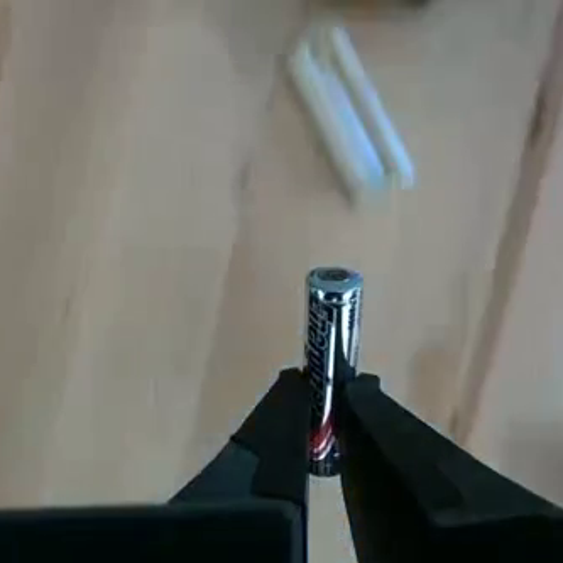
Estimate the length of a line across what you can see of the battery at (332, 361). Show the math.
Real size ~ 3.6 cm
Endpoints: (329, 476), (335, 268)
Size in pixels = sqrt((335 - 329)**2 + (476 - 268)**2) = 208 px
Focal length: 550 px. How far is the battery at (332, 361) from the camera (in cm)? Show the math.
Depth = focal length * real size / size in pixels = 550 * 3.6 / 208 = 9.5 cm
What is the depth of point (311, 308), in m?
0.10
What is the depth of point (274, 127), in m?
0.18
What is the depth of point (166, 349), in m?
0.18
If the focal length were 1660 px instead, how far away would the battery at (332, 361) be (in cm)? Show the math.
Depth = focal length * real size / size in pixels = 1660 * 3.6 / 208 = 28.7 cm
